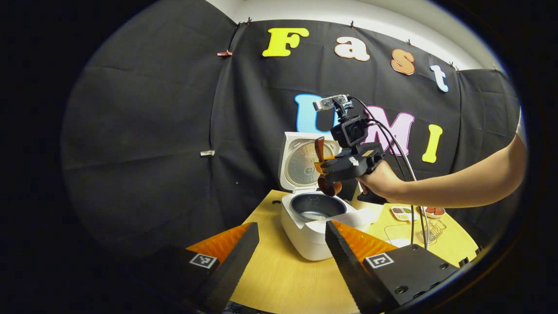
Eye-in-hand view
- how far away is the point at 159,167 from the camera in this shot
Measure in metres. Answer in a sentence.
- The point at 159,167 has a depth from the camera of 0.588 m.
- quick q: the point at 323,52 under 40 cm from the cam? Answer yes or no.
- no
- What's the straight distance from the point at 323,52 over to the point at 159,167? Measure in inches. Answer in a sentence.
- Going straight from the point at 323,52 to the point at 159,167 covers 46.1 in.
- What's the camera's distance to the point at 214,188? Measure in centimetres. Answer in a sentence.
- From where the picture was taken, the point at 214,188 is about 96.4 cm away.
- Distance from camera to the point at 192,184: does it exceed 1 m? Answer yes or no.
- no
